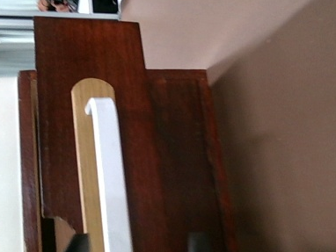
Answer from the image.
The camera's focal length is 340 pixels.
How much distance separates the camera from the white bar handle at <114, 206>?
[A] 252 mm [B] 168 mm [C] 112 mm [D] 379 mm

B

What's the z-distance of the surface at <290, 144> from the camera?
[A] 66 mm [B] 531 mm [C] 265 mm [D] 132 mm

C

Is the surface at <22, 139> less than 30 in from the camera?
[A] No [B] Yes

B

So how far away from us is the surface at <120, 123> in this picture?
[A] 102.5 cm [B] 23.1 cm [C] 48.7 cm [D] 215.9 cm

B

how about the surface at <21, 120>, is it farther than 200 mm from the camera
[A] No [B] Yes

B

